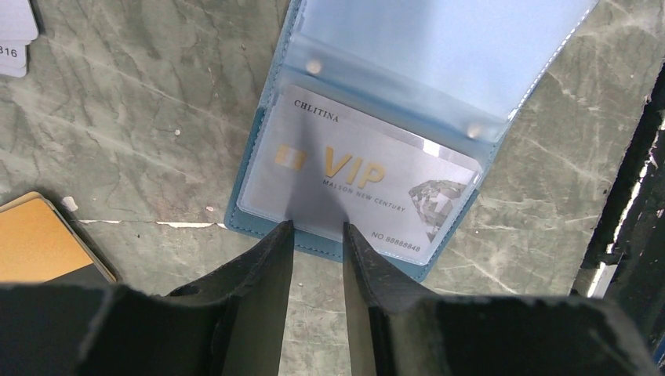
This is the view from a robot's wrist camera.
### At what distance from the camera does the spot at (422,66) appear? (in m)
0.128

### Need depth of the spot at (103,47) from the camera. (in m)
0.127

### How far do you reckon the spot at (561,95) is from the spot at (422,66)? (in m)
0.069

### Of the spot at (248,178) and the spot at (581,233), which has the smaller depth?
spot at (248,178)

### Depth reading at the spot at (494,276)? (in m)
0.181

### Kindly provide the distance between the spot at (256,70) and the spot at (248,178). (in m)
0.044

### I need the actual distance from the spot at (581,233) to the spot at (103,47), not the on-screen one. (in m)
0.235

